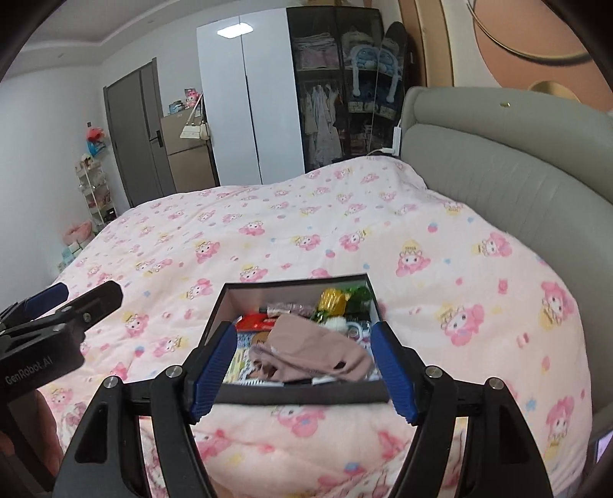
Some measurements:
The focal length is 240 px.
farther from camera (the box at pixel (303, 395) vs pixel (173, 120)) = Pixel (173, 120).
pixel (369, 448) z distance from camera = 221 millimeters.
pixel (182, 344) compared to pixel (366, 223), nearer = Pixel (182, 344).
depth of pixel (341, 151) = 1848 millimeters.
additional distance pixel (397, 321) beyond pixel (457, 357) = 144 millimeters.
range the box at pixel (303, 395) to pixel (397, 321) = 238 millimeters.
